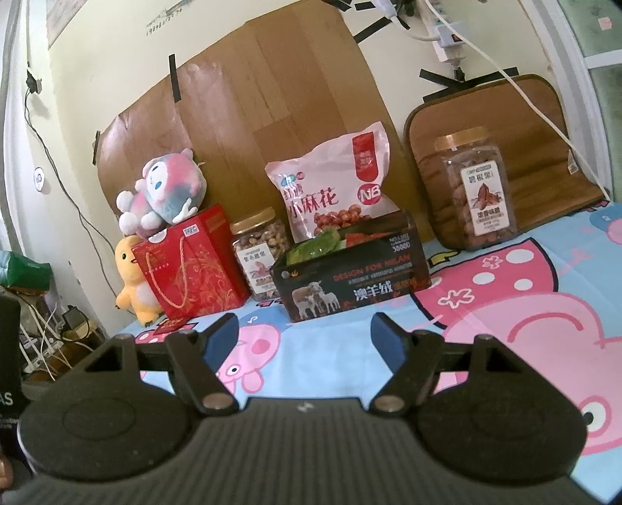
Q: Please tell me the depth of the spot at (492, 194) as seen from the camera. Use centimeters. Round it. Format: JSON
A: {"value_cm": 33}
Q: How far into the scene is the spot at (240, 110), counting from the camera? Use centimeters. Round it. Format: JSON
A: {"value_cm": 53}
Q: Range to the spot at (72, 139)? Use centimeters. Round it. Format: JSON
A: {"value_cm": 64}
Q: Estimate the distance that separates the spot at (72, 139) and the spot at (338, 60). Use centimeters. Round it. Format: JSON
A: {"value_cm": 81}
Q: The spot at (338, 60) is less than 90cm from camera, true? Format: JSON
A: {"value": true}
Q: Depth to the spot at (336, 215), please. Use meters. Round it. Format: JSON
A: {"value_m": 0.49}
